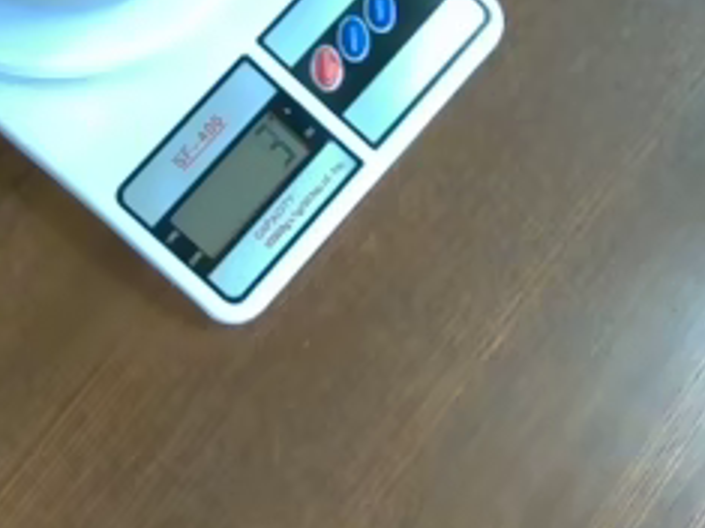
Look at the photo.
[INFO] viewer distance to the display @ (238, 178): 33 centimetres
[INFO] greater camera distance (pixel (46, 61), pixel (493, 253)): pixel (493, 253)
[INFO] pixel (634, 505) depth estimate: 35 centimetres
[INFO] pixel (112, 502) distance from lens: 32 centimetres
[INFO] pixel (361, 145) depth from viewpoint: 34 centimetres
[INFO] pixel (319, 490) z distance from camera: 33 centimetres
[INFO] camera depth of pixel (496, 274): 36 centimetres
